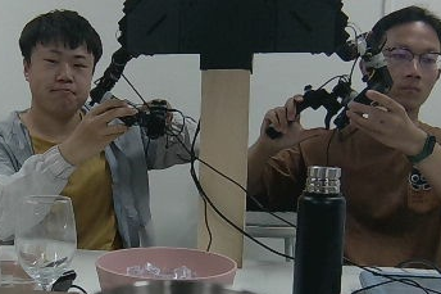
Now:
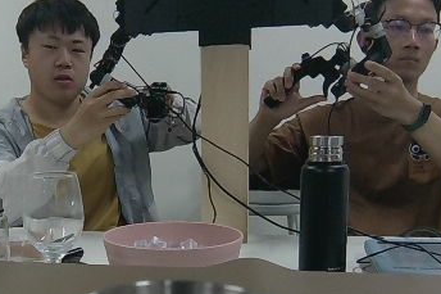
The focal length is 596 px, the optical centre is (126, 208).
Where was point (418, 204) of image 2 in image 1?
[415, 234]
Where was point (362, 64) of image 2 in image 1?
[363, 94]
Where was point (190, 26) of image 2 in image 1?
[192, 49]
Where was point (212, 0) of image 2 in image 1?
[215, 25]
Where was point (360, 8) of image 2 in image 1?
[362, 37]
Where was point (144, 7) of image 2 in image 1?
[146, 28]
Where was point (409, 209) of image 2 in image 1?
[406, 239]
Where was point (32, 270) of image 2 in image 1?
out of view
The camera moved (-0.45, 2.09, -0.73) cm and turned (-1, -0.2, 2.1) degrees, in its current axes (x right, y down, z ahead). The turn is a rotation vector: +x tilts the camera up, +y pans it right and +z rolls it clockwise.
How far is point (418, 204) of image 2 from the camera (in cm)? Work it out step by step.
Match in image 1: (415, 234)
Lens distortion: small
With the camera's turn undone = (415, 234) rotated by (1, 0.2, -2.1) degrees = (418, 213)
Shift in y = 213 - 204 = 9 px, too small to triangulate
Depth by eye: about 150.9 cm
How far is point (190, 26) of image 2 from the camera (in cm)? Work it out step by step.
Match in image 1: (192, 49)
Lens distortion: small
With the camera's turn undone = (192, 49) rotated by (1, 0.2, -2.1) degrees = (188, 35)
Shift in y = 35 - 26 = 9 px, too small to triangulate
Depth by eye: about 117.7 cm
